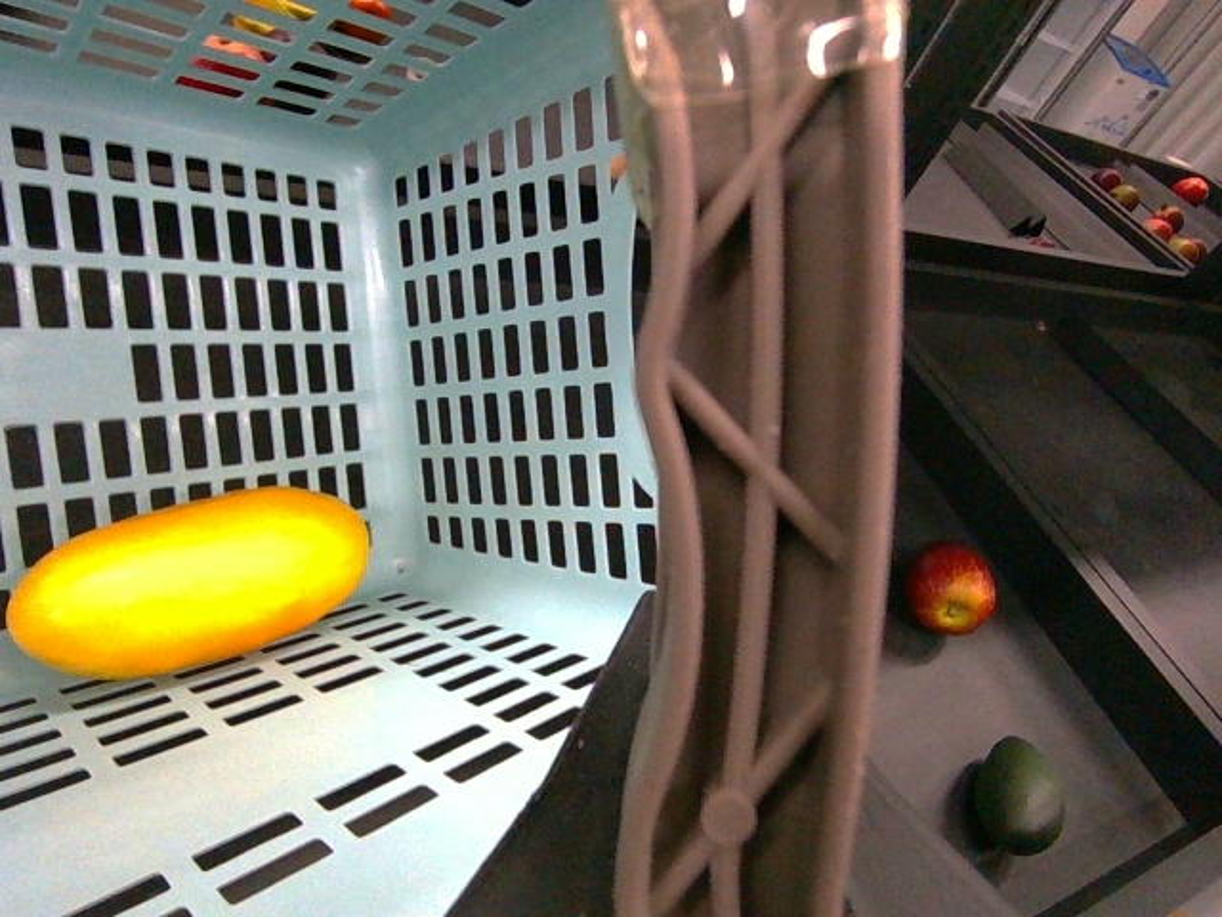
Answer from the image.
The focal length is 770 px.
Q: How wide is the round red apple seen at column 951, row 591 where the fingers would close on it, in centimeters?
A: 7.8 cm.
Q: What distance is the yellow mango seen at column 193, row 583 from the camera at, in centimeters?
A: 25.0 cm.
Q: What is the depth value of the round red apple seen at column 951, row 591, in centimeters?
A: 69.4 cm.
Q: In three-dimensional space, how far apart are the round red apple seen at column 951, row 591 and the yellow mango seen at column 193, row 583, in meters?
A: 0.637 m.
